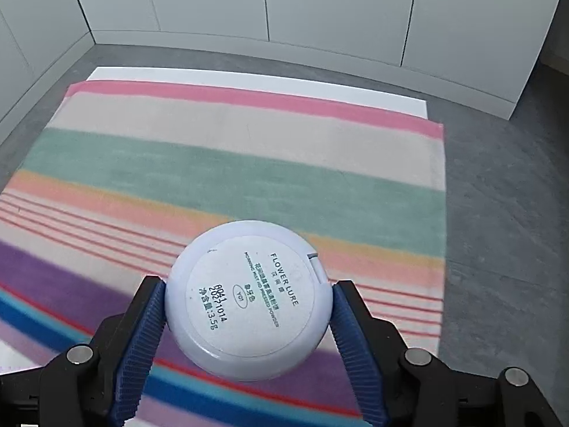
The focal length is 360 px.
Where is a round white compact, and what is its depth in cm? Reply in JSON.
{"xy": [248, 293], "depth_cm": 10.9}
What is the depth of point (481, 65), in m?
0.90
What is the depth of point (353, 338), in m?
0.09
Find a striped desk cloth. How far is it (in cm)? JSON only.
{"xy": [144, 159], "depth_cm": 43.3}
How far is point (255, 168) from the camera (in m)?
0.41
